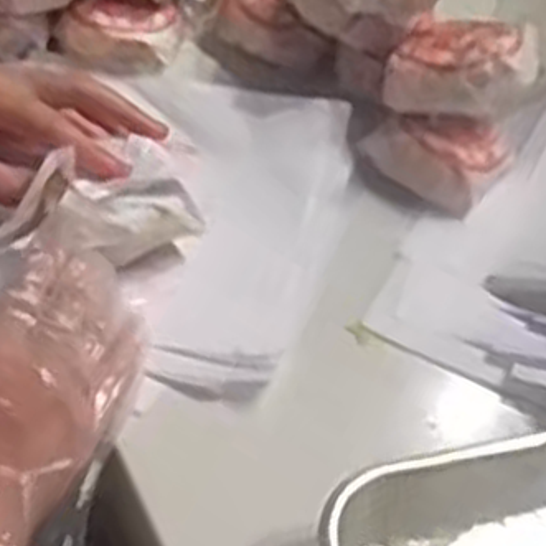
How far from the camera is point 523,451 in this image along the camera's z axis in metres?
0.50

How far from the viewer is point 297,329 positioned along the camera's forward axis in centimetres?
58.5

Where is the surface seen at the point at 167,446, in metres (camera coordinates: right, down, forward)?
(-0.047, 0.078, 0.531)

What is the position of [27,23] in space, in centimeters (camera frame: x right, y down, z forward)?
(-14.1, -14.2, 68.3)

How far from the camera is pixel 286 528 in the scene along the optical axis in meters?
0.51

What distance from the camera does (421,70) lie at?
639mm

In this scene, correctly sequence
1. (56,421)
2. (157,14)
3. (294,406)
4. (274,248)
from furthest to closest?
(157,14) > (274,248) > (294,406) > (56,421)

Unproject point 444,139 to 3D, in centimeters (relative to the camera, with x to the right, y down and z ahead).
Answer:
(8.9, -6.9, 64.7)

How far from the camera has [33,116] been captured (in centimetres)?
58.7

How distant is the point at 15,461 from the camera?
0.49 m

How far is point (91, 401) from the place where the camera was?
20.35 inches

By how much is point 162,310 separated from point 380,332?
0.11 m

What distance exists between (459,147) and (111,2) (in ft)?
0.70

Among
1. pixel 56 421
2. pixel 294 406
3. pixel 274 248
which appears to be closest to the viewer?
pixel 56 421

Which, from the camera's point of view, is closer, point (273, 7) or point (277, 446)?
point (277, 446)

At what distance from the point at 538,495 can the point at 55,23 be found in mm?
376

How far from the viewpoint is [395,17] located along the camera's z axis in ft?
2.15

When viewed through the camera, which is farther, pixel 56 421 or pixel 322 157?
pixel 322 157

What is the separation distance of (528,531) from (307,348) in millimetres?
132

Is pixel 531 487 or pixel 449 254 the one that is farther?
pixel 449 254

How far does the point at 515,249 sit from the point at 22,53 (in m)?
0.30

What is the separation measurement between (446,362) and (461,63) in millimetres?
156

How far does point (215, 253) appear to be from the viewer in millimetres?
611
